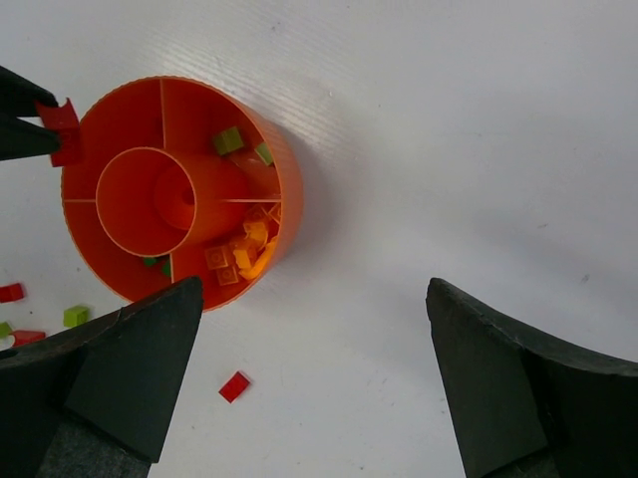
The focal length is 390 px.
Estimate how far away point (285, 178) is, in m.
0.242
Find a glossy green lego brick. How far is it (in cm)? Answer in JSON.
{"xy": [76, 316], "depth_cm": 35.7}
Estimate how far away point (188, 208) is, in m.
0.285
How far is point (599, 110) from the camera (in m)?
0.288
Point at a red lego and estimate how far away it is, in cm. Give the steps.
Location: (237, 383)
Opposite edges: (224, 397), (244, 377)
Size in the image = √((244 - 224)² + (397 - 377)²) = 28 px
Actual size ≈ 2.7 cm
Depth = focal length × actual size / size in the image = 390 × 2.7 / 28 = 37.6 cm
